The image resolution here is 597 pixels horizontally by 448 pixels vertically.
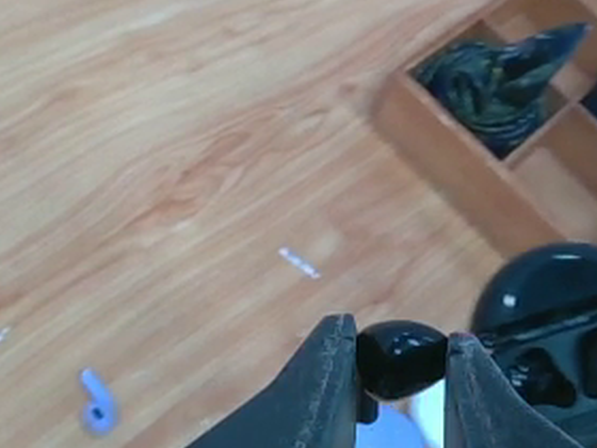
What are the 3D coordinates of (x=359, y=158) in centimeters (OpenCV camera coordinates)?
(3.9, -4.0, 52.1)

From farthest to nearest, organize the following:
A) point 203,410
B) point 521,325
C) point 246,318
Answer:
point 246,318 > point 203,410 > point 521,325

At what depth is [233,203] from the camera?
19.08 inches

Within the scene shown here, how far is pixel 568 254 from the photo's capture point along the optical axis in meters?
0.187

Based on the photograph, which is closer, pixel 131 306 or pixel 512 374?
pixel 512 374

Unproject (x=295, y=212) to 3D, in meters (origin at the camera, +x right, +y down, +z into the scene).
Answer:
(-0.001, -0.007, 0.491)

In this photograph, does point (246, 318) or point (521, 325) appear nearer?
point (521, 325)

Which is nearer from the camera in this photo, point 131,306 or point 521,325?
point 521,325

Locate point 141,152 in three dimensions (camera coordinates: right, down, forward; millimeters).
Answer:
(-87, -40, 486)

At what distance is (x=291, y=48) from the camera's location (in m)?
0.552

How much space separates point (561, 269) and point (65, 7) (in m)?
0.416

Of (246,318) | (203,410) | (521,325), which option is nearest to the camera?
(521,325)

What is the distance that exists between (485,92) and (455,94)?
0.058ft

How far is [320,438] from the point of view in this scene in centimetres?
9.3

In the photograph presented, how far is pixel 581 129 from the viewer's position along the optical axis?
1.735ft

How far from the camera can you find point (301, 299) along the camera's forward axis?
46.5 cm

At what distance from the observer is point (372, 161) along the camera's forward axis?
0.523 meters

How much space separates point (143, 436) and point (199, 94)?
20.9cm

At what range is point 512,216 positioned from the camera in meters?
0.489

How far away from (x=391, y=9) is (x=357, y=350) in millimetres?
488

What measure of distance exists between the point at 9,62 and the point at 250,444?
1.470 ft

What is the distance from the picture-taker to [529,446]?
88 mm

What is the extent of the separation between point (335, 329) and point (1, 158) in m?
0.366
